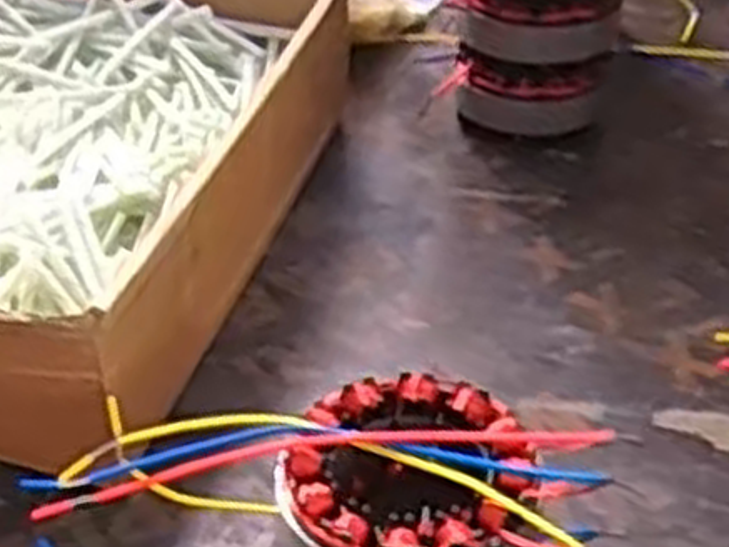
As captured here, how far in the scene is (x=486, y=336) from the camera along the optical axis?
601 mm

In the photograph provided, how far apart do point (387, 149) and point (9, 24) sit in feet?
0.73

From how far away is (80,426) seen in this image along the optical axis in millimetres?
499

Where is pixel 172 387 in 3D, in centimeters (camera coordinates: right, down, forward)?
(-8.2, 4.9, 55.2)

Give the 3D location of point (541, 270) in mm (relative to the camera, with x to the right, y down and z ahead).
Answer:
(84, -1, 639)

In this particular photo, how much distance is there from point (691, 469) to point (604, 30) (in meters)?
0.28

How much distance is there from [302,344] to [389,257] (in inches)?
2.90

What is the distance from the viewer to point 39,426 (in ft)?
1.65

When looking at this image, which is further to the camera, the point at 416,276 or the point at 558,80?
the point at 558,80

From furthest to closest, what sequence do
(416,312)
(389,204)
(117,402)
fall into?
(389,204) → (416,312) → (117,402)

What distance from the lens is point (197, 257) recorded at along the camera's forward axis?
544 millimetres

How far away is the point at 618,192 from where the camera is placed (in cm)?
69.3

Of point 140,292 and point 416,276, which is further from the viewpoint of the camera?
point 416,276

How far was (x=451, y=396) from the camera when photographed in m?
0.46

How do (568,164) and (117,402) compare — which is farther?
(568,164)

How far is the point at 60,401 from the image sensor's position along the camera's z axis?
0.49 meters

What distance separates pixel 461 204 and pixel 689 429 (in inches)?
7.30

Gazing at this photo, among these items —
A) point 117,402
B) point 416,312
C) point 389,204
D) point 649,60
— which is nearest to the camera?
point 117,402

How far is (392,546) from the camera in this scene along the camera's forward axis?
0.41 metres

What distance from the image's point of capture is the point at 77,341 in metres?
0.47

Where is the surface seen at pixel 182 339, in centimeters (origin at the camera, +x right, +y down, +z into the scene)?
(-7.8, 2.8, 55.5)

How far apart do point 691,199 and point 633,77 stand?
0.10m

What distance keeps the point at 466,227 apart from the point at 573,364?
11.0 centimetres
